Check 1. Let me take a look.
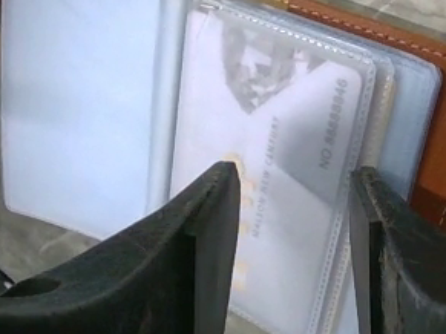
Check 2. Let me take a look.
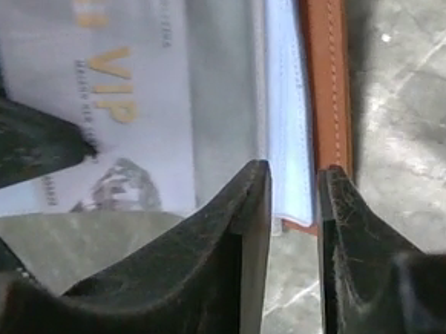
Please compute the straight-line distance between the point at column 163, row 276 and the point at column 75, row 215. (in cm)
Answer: around 23.1 cm
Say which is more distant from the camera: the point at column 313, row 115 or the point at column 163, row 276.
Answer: the point at column 313, row 115
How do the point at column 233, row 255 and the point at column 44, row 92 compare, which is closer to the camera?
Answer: the point at column 233, row 255
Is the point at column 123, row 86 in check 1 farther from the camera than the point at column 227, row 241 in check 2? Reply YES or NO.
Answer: YES
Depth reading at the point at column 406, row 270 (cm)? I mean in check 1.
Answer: around 7.9 cm
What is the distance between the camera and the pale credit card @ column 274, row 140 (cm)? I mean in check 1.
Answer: around 16.0 cm
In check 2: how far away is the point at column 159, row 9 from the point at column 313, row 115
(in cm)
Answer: around 5.5 cm
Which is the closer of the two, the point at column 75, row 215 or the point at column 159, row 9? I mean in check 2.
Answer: the point at column 159, row 9
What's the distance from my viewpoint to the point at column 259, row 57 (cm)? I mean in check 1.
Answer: around 15.4 cm
